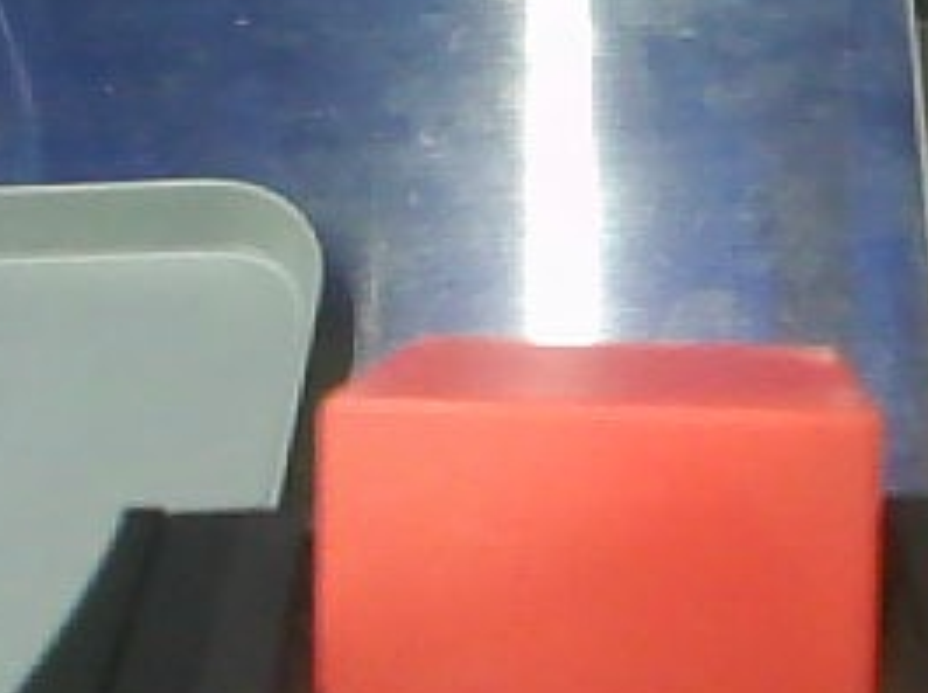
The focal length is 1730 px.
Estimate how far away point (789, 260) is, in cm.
39.3
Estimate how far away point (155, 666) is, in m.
0.096
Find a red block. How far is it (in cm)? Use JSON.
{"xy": [597, 575], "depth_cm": 10.1}
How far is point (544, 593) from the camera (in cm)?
10.2
